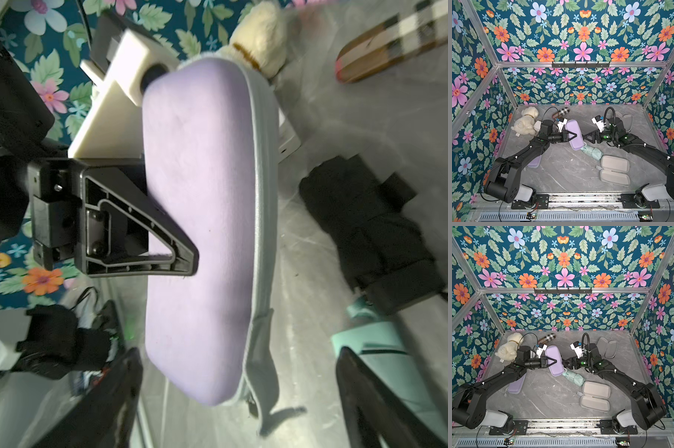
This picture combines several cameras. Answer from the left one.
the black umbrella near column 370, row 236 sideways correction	4.9 in to the right
